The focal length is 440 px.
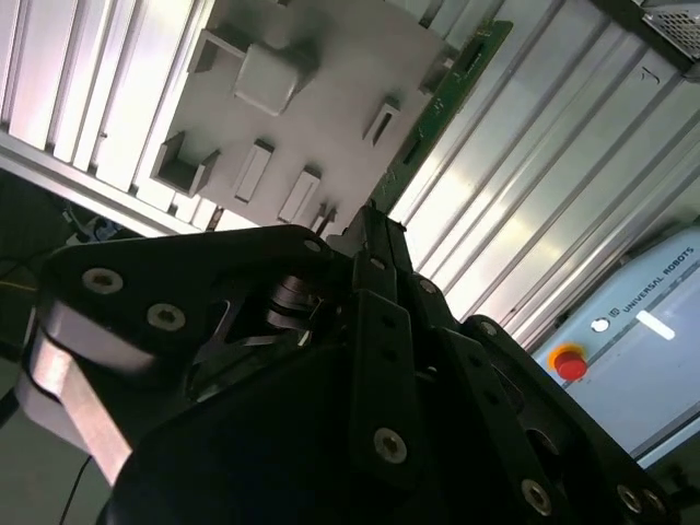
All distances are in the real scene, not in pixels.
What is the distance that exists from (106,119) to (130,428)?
1.285 feet

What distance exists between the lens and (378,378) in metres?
0.077

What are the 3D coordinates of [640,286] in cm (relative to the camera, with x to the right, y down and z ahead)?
(27.5, 2.5, 40.4)

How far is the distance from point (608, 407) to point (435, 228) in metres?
0.297

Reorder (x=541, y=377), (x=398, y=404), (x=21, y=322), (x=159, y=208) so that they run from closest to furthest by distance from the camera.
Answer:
(x=398, y=404)
(x=541, y=377)
(x=159, y=208)
(x=21, y=322)

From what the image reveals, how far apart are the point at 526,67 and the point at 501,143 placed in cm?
6.3

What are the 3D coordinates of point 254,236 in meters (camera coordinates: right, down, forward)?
(-0.023, -0.006, 0.108)

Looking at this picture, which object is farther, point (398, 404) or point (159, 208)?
point (159, 208)

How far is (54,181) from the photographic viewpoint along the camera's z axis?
406mm

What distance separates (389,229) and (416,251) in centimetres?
28.1

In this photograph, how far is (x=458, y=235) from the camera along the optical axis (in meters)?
0.422

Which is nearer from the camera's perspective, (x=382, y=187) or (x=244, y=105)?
(x=382, y=187)

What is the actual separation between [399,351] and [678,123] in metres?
0.409

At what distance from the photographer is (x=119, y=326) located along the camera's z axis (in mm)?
68

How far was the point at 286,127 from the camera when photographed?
36.9 cm

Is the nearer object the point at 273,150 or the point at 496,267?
the point at 273,150

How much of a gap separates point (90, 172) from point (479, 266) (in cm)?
38.7

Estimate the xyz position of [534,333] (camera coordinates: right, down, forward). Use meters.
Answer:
(0.204, 0.081, 0.475)

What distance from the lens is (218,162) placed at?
1.267 feet

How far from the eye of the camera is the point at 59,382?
0.245 feet

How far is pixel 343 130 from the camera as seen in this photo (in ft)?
1.211

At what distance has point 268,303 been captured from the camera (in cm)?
11.3

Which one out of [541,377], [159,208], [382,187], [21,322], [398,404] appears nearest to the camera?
[398,404]
